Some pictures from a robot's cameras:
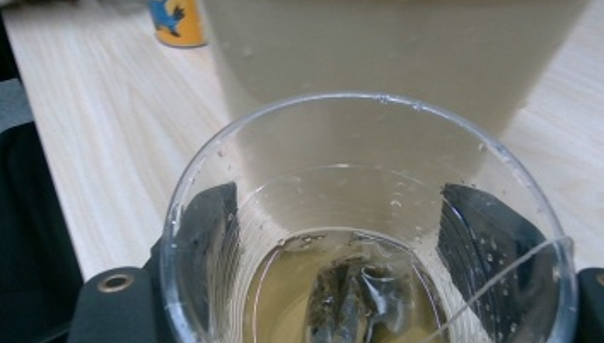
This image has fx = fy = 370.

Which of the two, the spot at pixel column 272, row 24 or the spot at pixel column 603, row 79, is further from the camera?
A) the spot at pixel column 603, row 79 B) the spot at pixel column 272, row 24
A) the spot at pixel column 603, row 79
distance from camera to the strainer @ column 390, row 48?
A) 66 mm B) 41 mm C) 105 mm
C) 105 mm
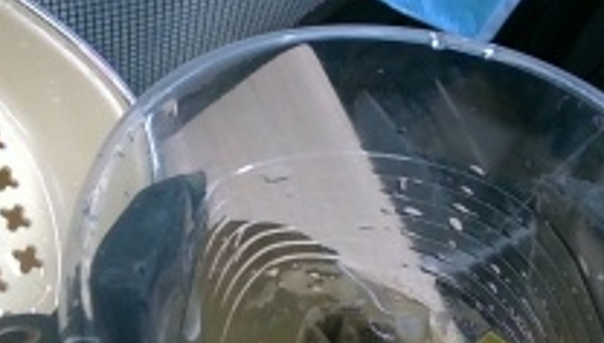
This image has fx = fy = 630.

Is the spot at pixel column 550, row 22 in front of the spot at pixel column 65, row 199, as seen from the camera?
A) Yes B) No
B) No
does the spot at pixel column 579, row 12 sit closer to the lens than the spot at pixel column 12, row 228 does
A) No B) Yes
A) No
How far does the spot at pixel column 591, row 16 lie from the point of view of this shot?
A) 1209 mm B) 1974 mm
B) 1974 mm
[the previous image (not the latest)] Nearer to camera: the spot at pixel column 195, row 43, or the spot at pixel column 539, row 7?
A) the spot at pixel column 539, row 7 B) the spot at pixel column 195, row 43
A) the spot at pixel column 539, row 7
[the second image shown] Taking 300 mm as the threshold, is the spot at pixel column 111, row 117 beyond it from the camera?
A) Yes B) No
B) No
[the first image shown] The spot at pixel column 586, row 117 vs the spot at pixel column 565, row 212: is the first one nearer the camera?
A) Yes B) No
B) No
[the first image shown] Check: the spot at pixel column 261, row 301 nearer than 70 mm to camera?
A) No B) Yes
A) No
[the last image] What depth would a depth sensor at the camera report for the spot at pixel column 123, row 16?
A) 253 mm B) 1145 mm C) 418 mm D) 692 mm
A) 253 mm
